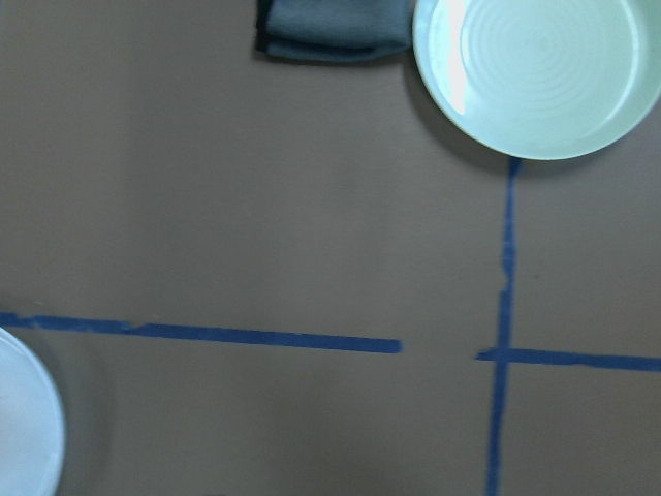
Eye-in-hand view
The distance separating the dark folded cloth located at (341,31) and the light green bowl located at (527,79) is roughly 14.2 cm.
